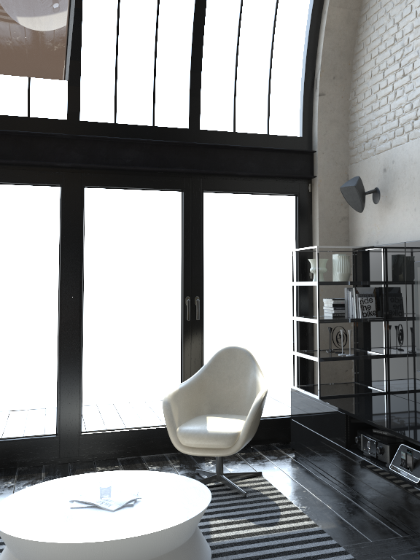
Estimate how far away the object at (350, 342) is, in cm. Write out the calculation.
Endpoints: (351, 329), (351, 355)
True size ≈ 20.3 cm
Apparent size = 355 − 329 = 26 px
Focal length ≈ 650 px
Distance from the camera = focal length × true size ÷ apparent size = 650 × 20.3 ÷ 26 = 507.5 cm
